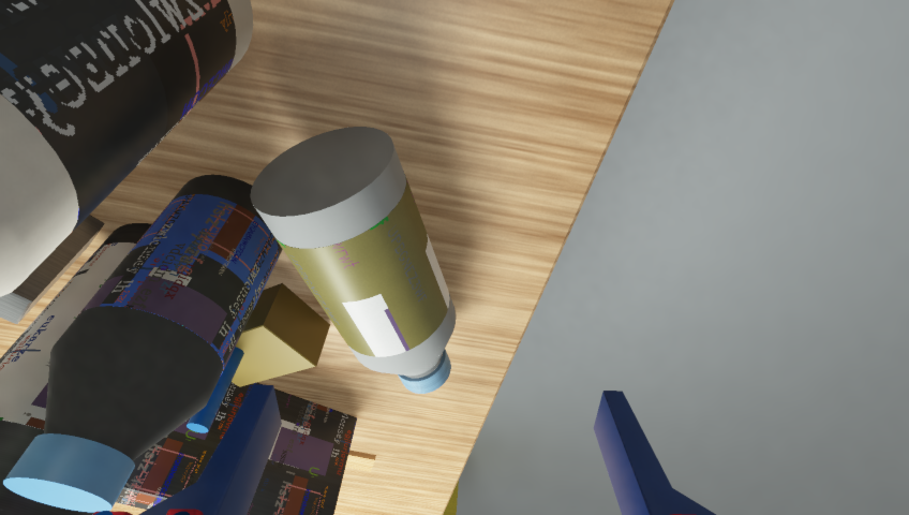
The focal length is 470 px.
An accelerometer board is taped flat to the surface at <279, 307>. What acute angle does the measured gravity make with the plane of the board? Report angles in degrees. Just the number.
0
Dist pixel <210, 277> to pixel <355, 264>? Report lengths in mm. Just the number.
61
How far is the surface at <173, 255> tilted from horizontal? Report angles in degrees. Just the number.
90
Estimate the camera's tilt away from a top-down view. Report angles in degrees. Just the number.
45
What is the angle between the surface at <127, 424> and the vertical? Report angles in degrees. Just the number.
28
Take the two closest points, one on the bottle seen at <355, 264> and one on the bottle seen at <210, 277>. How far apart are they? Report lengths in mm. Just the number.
20
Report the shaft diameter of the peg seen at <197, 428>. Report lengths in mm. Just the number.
11
